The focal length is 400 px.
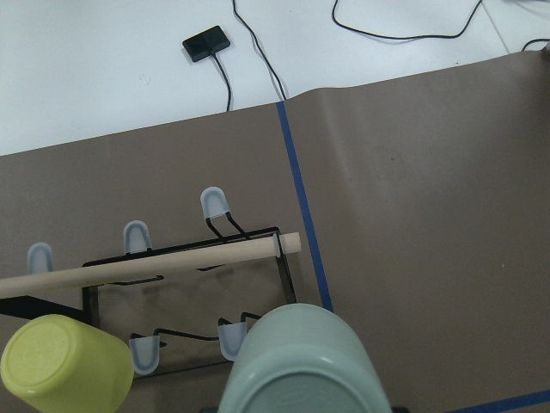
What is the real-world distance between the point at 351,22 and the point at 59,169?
1.761ft

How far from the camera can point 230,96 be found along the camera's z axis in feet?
2.19

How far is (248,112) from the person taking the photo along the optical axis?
0.53 meters

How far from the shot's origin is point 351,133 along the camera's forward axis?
1.676 ft

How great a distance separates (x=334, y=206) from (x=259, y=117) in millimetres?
157

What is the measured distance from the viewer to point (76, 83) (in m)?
0.69

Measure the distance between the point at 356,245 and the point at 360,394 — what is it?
1.085ft

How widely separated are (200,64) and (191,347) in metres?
0.48

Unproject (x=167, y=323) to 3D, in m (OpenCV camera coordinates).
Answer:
(-0.118, 0.127, 0.438)

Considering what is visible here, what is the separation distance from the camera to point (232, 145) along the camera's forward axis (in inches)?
20.30

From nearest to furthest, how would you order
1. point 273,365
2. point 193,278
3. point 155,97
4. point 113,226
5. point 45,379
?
point 273,365 → point 45,379 → point 193,278 → point 113,226 → point 155,97

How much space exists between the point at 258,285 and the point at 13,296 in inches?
9.27

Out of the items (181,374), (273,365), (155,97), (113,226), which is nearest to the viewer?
(273,365)

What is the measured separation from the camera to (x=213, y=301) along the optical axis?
44.3 centimetres

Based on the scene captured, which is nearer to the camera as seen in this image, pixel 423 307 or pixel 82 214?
pixel 423 307

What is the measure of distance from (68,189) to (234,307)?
26.4cm

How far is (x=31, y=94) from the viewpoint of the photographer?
2.262 feet

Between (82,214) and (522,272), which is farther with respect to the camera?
(82,214)

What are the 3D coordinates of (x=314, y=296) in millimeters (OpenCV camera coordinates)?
(43, 97, 441)

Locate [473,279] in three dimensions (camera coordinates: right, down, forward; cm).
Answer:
(21.7, 7.8, 43.8)

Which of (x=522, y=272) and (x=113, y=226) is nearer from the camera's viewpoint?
(x=522, y=272)

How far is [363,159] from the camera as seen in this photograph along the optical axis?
0.50 meters

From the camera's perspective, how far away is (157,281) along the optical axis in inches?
17.93
